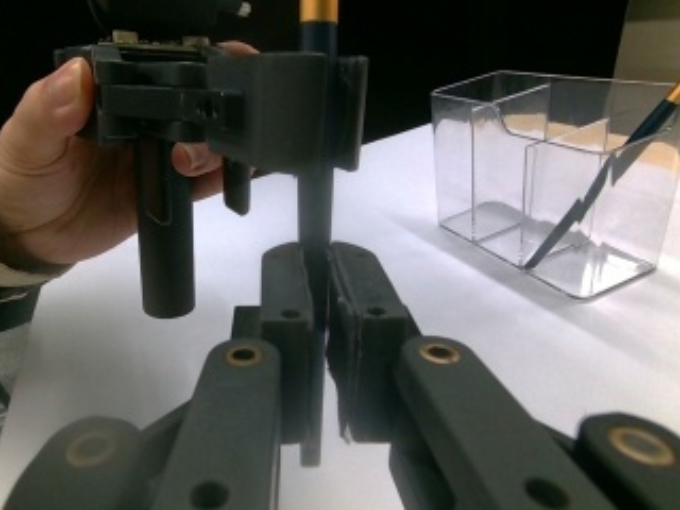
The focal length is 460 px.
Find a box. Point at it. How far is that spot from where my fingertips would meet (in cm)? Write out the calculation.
Where the fingertips would meet: at (312, 281), depth ~ 11.2 cm
Box: at (534, 151), depth ~ 23.9 cm
Ahead = object depth - fingertip depth = 23.9 - 11.2 = 12.7 cm
Right of the fingertips ~ 12.6 cm
Down from the fingertips ~ -6.0 cm
Distance = sqrt(ahead**2 + right**2 + down**2) = sqrt(12.7**2 + 12.6**2 + (-6.0)**2) = 18.9 cm
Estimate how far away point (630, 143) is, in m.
0.212
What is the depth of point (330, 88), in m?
0.094
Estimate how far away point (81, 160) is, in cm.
18.8
